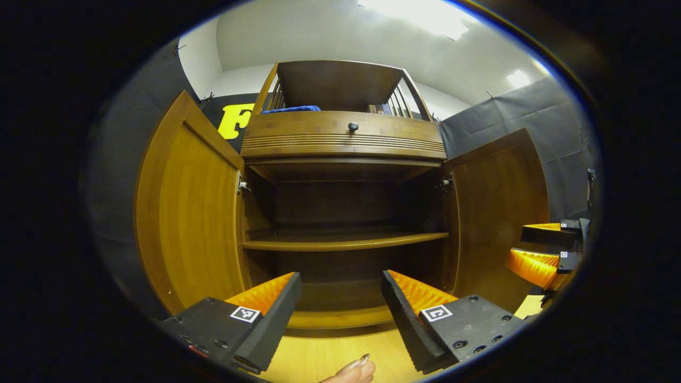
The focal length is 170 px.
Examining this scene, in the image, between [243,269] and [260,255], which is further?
[260,255]

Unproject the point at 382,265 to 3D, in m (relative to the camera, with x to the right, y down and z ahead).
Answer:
(0.209, 0.379, 0.715)

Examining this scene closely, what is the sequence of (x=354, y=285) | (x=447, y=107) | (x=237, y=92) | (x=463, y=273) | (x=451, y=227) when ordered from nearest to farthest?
(x=463, y=273)
(x=451, y=227)
(x=354, y=285)
(x=237, y=92)
(x=447, y=107)

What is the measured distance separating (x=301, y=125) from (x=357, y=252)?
62.0 centimetres

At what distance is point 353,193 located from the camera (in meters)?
0.742

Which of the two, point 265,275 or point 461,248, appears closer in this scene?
point 461,248

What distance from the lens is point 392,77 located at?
0.599 metres

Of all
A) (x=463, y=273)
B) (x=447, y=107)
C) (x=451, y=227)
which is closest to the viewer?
(x=463, y=273)

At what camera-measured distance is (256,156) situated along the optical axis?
0.369m

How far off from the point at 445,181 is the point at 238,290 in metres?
0.582

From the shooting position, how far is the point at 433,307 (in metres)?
0.066

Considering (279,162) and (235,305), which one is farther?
(279,162)

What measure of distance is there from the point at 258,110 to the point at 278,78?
1.212 feet

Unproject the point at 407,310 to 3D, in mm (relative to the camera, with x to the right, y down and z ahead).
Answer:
(41, 79, 73)

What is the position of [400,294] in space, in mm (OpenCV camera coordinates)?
(44, 81, 95)

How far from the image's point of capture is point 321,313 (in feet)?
1.446

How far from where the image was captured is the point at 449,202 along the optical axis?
1.277ft

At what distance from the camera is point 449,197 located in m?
0.388

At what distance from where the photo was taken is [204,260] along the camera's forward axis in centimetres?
17.3

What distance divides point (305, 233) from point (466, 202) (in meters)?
0.608

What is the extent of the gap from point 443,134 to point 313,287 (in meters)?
1.571

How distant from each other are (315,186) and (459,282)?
66.9 cm

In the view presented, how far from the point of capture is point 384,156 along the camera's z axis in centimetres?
40.1
